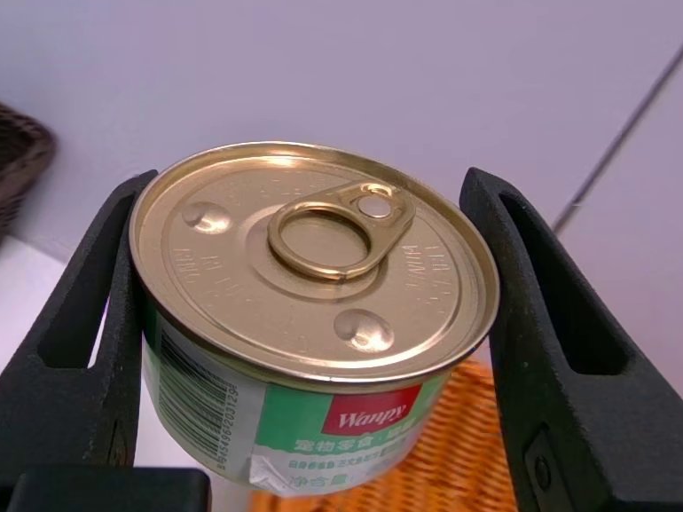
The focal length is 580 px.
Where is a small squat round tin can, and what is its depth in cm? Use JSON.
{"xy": [317, 271], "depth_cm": 9.1}
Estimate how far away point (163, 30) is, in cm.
33.4
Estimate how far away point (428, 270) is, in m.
0.10
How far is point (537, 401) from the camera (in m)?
0.08
